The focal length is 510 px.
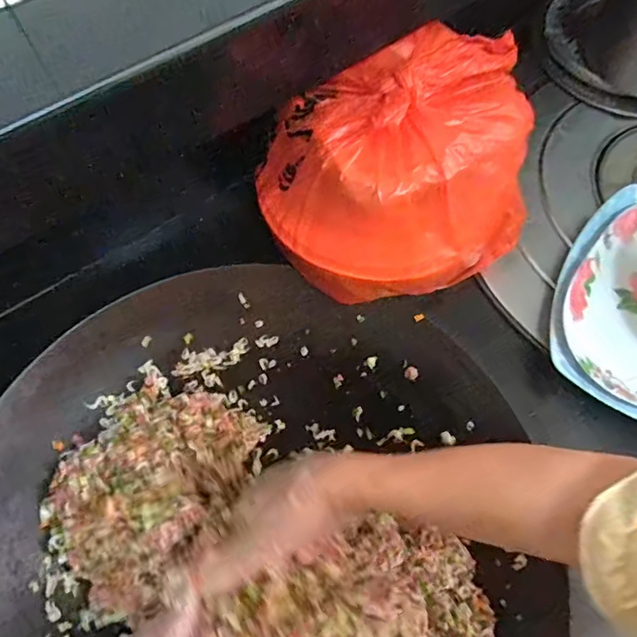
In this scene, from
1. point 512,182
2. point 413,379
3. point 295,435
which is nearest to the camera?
point 512,182

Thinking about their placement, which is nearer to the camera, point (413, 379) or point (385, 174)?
point (385, 174)

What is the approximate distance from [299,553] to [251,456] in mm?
208

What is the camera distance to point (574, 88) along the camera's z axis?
0.658 m

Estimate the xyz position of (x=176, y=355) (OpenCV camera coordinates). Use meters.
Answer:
(-0.163, 0.043, 0.582)

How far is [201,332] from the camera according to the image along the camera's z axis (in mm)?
584

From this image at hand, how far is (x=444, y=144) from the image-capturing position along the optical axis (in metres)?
0.428

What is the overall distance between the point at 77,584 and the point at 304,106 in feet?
1.703

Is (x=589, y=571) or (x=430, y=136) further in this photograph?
(x=430, y=136)

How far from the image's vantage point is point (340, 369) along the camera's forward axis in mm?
589

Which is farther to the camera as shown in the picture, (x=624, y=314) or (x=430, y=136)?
(x=624, y=314)

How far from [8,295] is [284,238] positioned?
0.310 m

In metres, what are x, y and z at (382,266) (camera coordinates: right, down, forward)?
(0.062, -0.051, 0.493)

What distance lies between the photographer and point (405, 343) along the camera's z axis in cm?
55.2

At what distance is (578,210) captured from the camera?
1.938ft

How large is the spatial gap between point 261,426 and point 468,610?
0.283 m

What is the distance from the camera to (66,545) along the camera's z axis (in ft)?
1.647

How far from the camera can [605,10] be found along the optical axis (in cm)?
64.5

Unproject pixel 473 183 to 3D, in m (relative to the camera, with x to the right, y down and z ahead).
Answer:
(0.136, -0.119, 0.446)

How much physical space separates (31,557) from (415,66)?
1.918 ft

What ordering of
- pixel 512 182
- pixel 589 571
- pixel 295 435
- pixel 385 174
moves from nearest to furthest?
pixel 589 571, pixel 385 174, pixel 512 182, pixel 295 435

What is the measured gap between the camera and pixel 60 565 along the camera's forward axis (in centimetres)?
51.4

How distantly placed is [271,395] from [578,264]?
36.5cm
